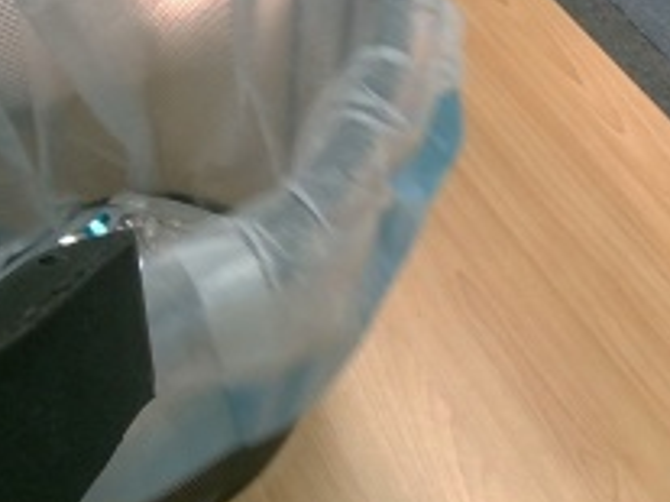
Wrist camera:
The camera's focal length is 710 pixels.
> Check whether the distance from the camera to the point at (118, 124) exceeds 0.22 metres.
yes
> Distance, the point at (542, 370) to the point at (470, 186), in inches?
5.1 inches
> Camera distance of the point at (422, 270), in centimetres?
43.1 centimetres
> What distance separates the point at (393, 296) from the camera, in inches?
16.6 inches
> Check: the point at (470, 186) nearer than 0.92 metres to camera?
yes
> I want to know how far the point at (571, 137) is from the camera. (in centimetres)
48.2 centimetres
